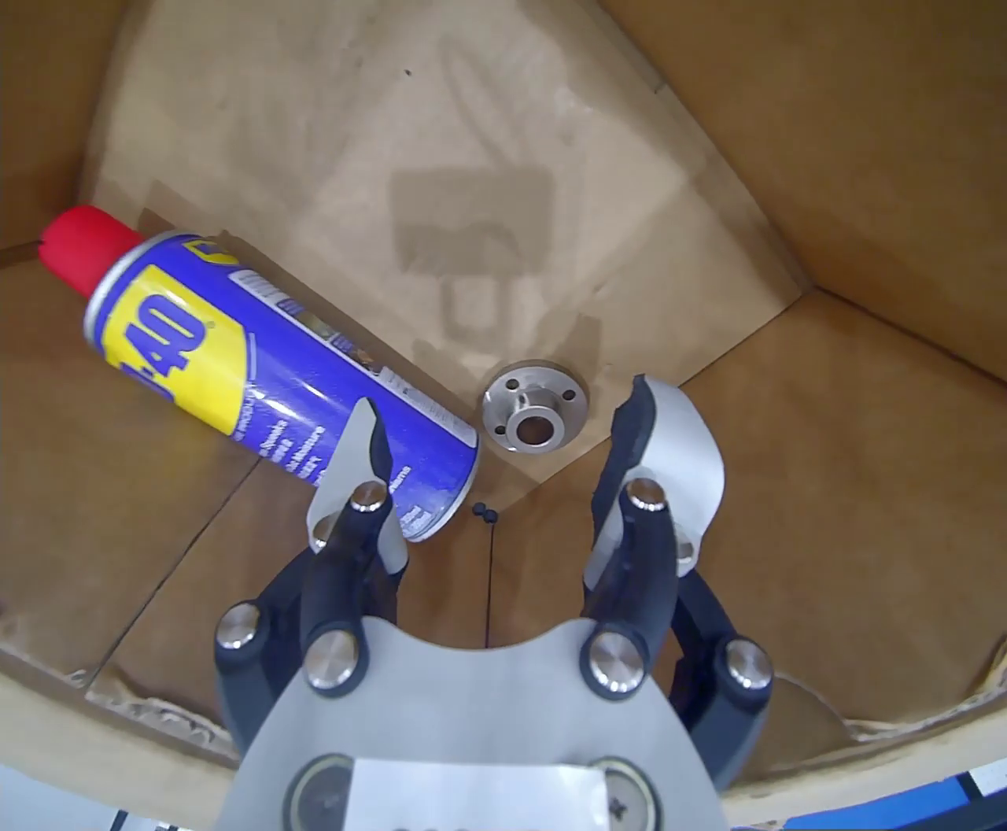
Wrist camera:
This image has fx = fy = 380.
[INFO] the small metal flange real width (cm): 6
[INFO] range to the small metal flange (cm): 19
